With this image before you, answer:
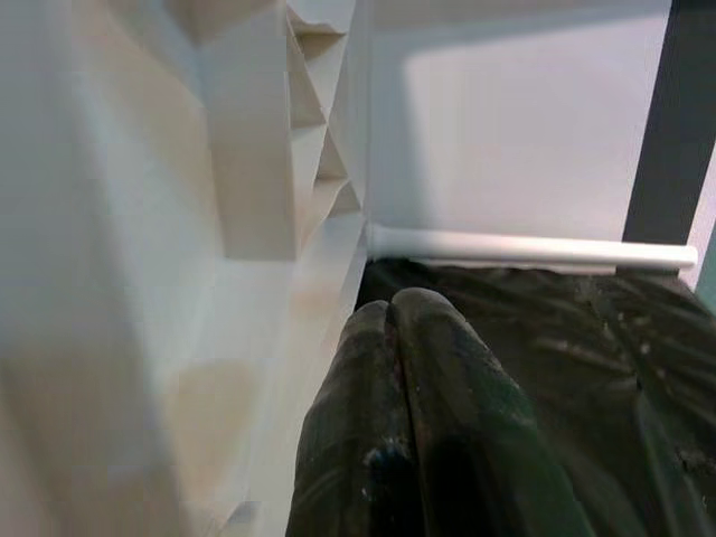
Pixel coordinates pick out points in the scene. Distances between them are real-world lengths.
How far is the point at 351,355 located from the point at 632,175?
59.6 cm

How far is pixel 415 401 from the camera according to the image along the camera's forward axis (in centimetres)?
6.4

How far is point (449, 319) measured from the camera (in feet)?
0.253

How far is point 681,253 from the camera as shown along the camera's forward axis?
58.1 centimetres

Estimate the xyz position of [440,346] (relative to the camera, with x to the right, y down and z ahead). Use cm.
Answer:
(1.3, 1.3, 7.0)

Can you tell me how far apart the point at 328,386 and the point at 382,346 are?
11 millimetres

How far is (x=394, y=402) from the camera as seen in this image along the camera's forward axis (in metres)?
0.064

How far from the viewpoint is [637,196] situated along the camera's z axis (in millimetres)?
560

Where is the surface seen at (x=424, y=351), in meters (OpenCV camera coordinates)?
(0.010, 0.014, 0.069)

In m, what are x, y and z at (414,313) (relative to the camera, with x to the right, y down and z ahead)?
(0.010, 0.009, 0.080)

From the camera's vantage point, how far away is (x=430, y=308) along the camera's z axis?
0.266ft

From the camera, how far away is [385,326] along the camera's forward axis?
7.7cm

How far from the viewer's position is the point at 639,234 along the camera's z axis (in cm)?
58.0

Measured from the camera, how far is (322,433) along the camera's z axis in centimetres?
6.0
